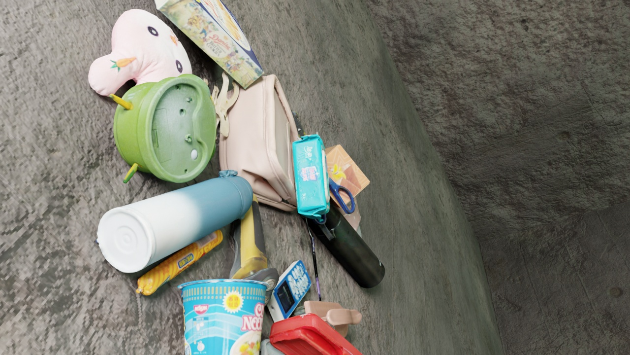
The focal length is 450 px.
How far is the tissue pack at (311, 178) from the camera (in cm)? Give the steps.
Edge pixels: (311, 134), (318, 222)
True size across the view ≈ 14.3 cm
Apparent size = √((318 − 311)² + (222 − 134)²) = 88 px
Distance = focal length × true size / apparent size = 450 × 14.3 / 88 = 73.1 cm
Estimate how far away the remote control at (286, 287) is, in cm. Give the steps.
Edge pixels: (305, 267), (271, 316)
True size across the view ≈ 9.1 cm
Apparent size = √((305 − 271)² + (316 − 267)²) = 60 px
Distance = focal length × true size / apparent size = 450 × 9.1 / 60 = 68.2 cm
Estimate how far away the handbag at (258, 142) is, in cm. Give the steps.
Edge pixels: (271, 74), (267, 204)
True size across the view ≈ 22.0 cm
Apparent size = √((271 − 267)² + (204 − 74)²) = 130 px
Distance = focal length × true size / apparent size = 450 × 22.0 / 130 = 76.2 cm
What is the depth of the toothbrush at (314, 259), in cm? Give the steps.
Edge pixels: (306, 218), (321, 300)
True size across the view ≈ 14.6 cm
Apparent size = √((321 − 306)² + (300 − 218)²) = 83 px
Distance = focal length × true size / apparent size = 450 × 14.6 / 83 = 79.2 cm
